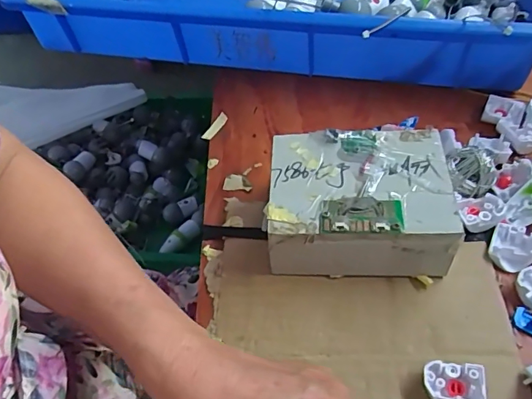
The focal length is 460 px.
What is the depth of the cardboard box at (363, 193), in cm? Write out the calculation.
Endpoints: (264, 217), (460, 218)
Actual size: about 14.4 cm
Apparent size = sqrt((460 - 264)^2 + (218 - 217)^2) = 196 px
Distance = focal length * actual size / apparent size = 460 * 14.4 / 196 = 33.8 cm
